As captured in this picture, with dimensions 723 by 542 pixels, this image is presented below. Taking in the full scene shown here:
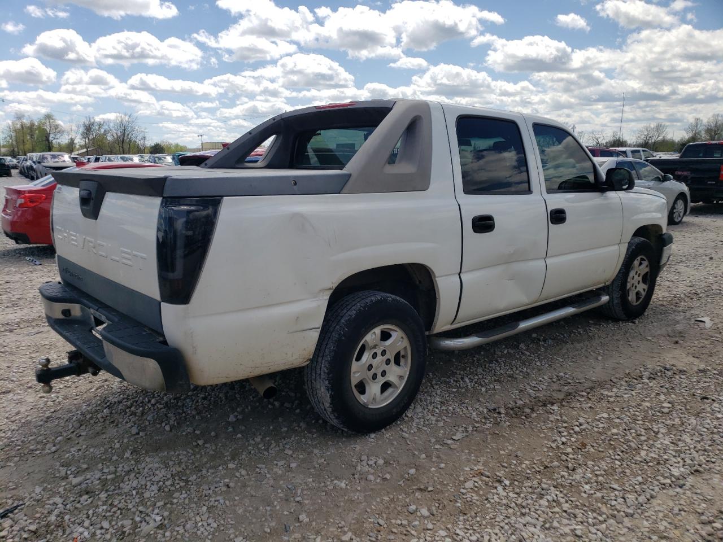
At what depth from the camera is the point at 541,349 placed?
475 centimetres

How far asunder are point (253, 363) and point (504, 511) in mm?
1397

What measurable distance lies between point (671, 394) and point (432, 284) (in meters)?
1.96

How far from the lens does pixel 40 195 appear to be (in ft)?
29.0

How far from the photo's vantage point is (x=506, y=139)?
3982 millimetres

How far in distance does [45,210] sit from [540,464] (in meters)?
8.57

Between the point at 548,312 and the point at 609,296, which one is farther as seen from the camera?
the point at 609,296

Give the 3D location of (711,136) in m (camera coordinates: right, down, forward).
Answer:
(37.96, -14.61, 59.62)

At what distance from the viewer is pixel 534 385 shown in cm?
402

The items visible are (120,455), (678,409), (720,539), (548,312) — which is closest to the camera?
(720,539)

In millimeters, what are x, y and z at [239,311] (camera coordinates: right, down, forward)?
(-574, 189, 2578)

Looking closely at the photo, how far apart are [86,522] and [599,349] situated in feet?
13.3

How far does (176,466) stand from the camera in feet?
9.73

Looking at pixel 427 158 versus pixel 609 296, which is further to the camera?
pixel 609 296

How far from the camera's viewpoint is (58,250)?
3.59m

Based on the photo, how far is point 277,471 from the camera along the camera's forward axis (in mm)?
2934

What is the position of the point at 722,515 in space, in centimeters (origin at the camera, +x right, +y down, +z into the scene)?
(170, 115, 260)

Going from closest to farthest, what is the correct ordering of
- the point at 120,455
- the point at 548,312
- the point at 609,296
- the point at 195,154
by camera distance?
1. the point at 120,455
2. the point at 548,312
3. the point at 609,296
4. the point at 195,154

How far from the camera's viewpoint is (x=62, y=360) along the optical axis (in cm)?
443

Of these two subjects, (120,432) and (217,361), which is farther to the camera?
(120,432)

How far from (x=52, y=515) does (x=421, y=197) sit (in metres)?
2.50

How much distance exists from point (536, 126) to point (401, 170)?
1592 mm

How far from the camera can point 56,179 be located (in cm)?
347
